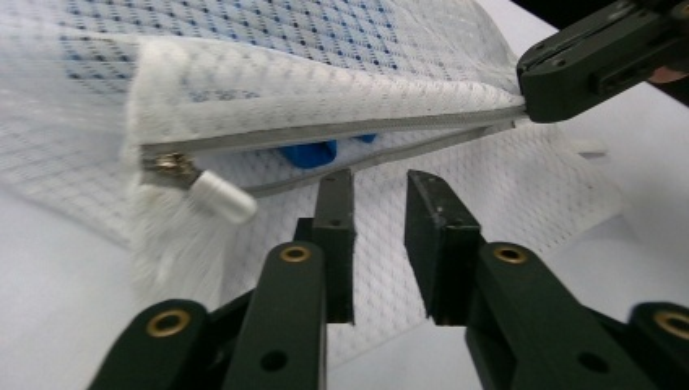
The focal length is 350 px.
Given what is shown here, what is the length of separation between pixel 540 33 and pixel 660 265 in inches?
8.19

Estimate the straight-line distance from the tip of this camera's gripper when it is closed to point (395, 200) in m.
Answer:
0.072

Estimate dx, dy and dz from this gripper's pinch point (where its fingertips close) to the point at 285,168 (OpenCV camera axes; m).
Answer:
(-0.039, -0.015, 0.064)

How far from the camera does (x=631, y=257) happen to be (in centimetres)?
20.5

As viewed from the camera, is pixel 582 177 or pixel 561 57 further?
pixel 582 177

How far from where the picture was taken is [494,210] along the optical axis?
196 millimetres

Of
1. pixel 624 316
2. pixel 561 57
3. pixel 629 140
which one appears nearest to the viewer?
pixel 561 57

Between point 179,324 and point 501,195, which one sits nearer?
point 179,324

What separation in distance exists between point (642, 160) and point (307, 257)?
0.294 metres

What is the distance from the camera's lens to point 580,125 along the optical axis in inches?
10.09

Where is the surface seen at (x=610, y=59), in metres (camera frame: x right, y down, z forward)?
(0.085, -0.044, 0.112)

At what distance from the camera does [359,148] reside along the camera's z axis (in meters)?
0.191

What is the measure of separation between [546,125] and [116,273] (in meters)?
0.262

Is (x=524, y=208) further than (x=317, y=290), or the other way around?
(x=524, y=208)

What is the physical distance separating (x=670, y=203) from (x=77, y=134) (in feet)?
1.160

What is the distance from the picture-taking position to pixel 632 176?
24.3 cm

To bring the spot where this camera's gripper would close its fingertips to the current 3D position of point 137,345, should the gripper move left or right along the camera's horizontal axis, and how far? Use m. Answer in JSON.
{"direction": "left", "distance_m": 0.040}

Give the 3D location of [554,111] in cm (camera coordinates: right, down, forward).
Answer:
(7.4, -3.0, 12.4)

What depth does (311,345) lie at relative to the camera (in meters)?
0.050

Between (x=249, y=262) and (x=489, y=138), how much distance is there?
6.46 inches

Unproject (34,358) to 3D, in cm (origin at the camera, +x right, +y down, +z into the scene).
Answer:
(-10.5, 5.5, 11.9)

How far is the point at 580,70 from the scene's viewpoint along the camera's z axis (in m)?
0.114

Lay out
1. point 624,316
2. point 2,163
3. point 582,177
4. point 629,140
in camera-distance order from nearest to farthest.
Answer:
1. point 2,163
2. point 624,316
3. point 582,177
4. point 629,140

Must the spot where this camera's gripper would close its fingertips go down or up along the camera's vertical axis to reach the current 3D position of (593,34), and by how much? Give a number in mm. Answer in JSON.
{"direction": "up", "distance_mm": 56}

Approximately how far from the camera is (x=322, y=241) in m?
0.076

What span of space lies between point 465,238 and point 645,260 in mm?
203

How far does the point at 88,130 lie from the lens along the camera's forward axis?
0.158 m
